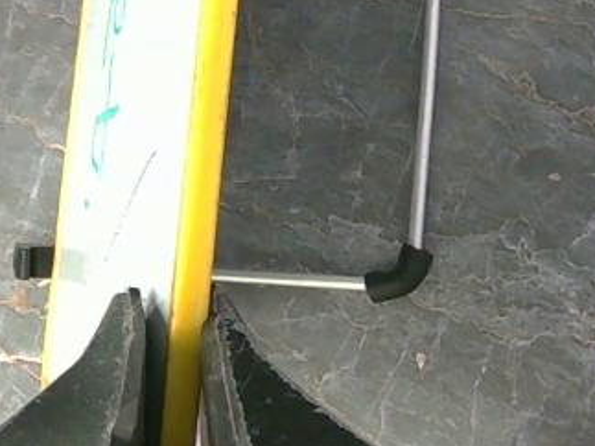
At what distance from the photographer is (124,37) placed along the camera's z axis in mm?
206

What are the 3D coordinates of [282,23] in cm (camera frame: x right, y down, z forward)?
(-0.7, -7.9, 31.6)

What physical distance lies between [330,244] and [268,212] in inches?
1.11

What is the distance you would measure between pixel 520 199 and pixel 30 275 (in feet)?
0.62

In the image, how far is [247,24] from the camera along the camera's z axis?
32.2cm

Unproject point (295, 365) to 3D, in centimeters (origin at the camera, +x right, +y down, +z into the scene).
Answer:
(-0.2, 5.2, 29.6)

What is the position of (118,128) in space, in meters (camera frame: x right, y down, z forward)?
(-0.045, -0.024, 0.196)

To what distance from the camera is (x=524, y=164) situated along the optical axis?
0.28 meters

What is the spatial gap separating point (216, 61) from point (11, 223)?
0.842 feet

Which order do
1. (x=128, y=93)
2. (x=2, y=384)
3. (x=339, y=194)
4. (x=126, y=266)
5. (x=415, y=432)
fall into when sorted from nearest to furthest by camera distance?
(x=126, y=266), (x=128, y=93), (x=415, y=432), (x=339, y=194), (x=2, y=384)

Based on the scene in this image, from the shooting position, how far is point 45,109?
0.36m

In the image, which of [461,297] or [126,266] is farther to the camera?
[461,297]

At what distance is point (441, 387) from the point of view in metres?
0.28

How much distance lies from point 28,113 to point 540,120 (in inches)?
8.76

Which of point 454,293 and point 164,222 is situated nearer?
point 164,222

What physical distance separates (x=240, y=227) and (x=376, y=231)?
5.4cm

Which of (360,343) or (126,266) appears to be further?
(360,343)

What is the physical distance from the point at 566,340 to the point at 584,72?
8.6cm

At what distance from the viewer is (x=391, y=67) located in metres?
0.30

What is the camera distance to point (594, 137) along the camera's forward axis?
10.59 inches

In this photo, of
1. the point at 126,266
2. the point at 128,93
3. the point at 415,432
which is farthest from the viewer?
the point at 415,432

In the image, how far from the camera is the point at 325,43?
0.31 meters

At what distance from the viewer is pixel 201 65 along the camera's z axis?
0.13m
